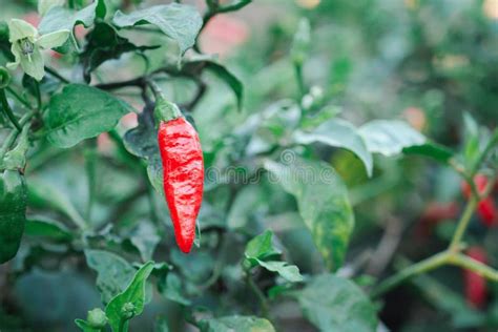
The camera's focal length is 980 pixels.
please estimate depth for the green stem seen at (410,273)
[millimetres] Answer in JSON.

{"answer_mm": 391}

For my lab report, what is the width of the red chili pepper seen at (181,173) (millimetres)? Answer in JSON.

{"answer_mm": 12}

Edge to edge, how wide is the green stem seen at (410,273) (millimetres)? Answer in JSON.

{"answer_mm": 4}

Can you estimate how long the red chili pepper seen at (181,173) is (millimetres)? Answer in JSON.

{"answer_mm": 45}

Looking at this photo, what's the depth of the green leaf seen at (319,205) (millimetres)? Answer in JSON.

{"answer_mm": 352}

